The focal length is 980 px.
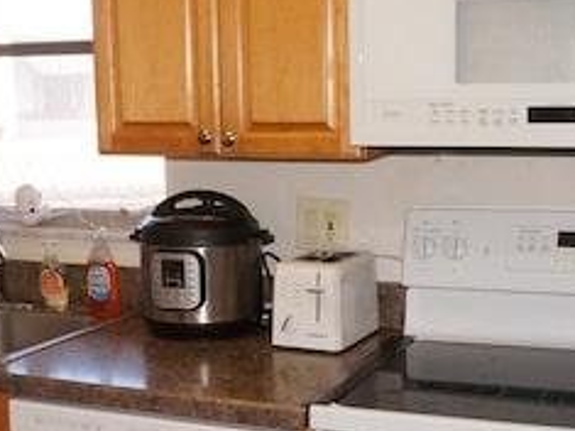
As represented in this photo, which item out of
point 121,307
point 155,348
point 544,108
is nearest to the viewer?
point 544,108

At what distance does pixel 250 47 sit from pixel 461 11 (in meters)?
0.45

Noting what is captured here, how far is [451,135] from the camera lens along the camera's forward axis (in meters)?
1.83

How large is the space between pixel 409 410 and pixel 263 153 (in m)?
0.66

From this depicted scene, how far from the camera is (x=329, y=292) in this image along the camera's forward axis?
78.8 inches

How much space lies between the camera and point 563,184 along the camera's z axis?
212 centimetres

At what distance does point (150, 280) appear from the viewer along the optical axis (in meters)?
2.15

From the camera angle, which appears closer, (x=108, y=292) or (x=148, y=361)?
(x=148, y=361)

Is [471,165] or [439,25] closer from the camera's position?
[439,25]

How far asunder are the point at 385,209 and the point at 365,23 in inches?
20.7

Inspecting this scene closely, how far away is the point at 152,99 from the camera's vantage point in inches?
84.1

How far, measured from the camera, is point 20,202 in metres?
2.63

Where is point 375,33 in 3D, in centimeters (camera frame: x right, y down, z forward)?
(17, -34, 187)

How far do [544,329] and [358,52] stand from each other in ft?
2.34

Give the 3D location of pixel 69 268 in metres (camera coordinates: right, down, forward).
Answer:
(-0.58, 0.14, 2.60)

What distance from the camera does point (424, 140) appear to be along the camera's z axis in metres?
1.86

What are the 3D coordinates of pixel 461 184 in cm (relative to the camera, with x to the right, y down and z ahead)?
(39, -7, 219)

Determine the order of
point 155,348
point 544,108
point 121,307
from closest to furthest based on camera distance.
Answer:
point 544,108 < point 155,348 < point 121,307

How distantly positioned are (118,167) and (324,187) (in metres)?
0.63

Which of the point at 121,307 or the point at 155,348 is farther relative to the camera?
the point at 121,307

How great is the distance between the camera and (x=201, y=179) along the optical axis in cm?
246

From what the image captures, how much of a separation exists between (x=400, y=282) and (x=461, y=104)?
557 mm

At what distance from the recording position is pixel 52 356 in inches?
80.8
